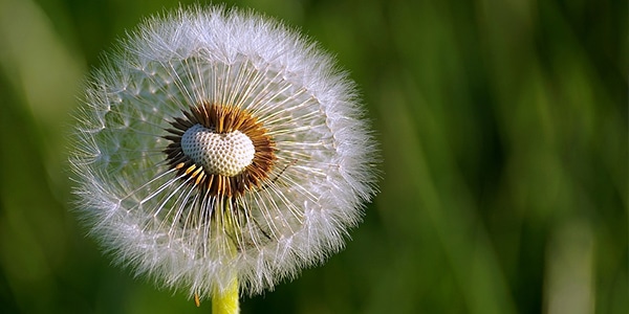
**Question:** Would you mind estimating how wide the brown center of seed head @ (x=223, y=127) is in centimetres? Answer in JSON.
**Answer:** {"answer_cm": 1.7}

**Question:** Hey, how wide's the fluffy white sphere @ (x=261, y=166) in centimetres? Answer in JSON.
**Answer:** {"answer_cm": 4.5}

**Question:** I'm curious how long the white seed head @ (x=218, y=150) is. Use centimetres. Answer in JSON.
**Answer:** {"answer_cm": 1.1}

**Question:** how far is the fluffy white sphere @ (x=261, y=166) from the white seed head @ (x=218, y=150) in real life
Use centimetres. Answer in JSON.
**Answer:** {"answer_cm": 1.1}

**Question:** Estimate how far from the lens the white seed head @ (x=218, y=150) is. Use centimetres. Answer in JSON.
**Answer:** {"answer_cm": 18.5}

